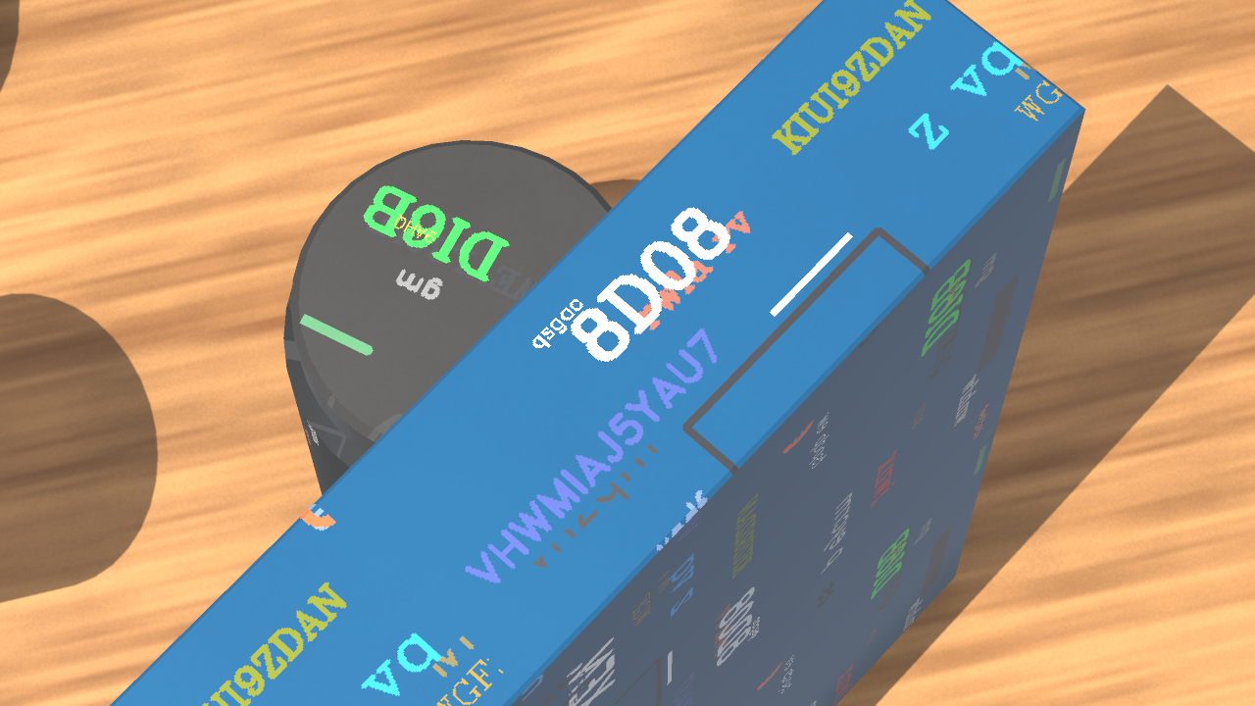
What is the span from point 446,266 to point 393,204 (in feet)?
0.06

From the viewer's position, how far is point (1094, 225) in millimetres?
866

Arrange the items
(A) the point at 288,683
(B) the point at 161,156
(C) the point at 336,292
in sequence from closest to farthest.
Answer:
(A) the point at 288,683 → (C) the point at 336,292 → (B) the point at 161,156

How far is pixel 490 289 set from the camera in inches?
28.68

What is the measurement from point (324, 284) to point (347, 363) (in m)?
0.02

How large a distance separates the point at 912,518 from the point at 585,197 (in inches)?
4.05

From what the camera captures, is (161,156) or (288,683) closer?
(288,683)

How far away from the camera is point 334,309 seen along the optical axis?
727 mm

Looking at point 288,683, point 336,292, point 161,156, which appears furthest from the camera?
point 161,156

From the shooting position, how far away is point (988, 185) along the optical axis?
1.883 ft

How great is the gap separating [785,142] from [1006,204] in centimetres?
4.1

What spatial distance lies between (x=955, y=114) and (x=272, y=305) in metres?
0.32

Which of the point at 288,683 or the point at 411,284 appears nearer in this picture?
the point at 288,683

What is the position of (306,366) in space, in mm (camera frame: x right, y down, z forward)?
(-71, 3, 723)

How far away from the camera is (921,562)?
772 mm

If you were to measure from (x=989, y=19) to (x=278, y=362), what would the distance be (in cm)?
21.5

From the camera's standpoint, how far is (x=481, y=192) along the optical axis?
0.74 meters

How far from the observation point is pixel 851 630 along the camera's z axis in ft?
2.49

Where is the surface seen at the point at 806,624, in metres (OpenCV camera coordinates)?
(0.039, 0.059, 0.707)

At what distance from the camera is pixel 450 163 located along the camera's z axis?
2.428ft

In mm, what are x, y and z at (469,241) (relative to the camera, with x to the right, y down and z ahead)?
(-36, -25, 733)

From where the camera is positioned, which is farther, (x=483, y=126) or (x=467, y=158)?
(x=483, y=126)

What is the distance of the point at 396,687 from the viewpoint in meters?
0.54
